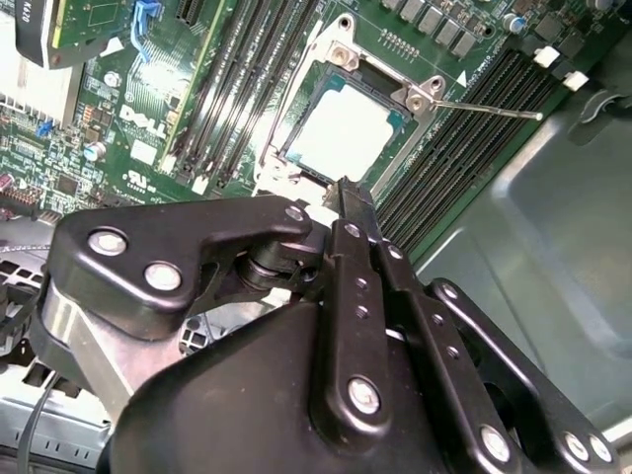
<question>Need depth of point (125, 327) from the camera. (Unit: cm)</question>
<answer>7.0 cm</answer>
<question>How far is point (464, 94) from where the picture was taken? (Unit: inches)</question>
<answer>8.0 in</answer>
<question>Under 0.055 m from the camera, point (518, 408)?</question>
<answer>no</answer>
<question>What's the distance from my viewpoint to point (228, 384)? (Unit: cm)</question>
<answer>6.2 cm</answer>
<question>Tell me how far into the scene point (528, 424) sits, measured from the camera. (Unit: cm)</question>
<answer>9.0 cm</answer>
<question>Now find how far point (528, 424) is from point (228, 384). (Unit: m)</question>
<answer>0.072 m</answer>
